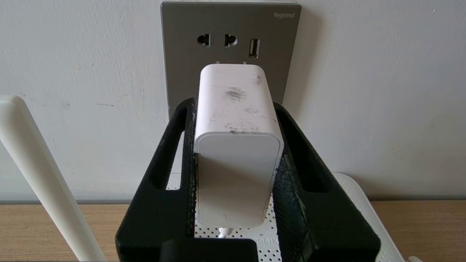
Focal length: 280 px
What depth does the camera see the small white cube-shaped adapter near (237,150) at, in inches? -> Around 3.6 inches
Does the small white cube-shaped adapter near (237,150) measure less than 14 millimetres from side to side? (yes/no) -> No
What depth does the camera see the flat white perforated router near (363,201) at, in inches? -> Around 8.8 inches
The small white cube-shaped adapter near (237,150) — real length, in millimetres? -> Around 72 millimetres
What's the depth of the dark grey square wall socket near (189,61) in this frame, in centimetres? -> Around 18.3 centimetres
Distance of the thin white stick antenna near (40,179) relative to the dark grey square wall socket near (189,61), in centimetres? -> Around 11.1 centimetres
